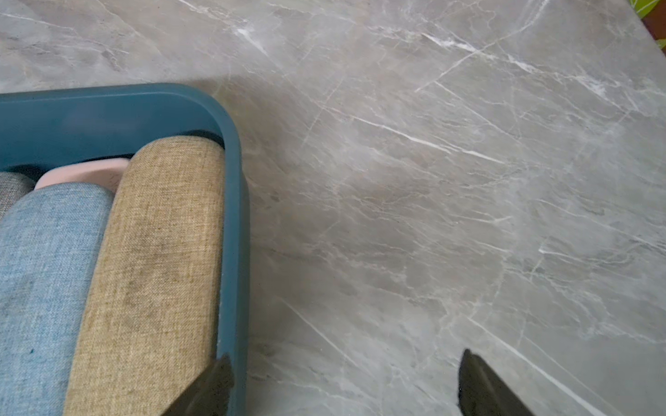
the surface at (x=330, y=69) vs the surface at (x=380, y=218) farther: surface at (x=330, y=69)
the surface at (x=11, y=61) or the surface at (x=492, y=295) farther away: surface at (x=11, y=61)
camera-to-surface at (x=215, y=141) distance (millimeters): 190
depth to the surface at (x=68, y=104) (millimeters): 187
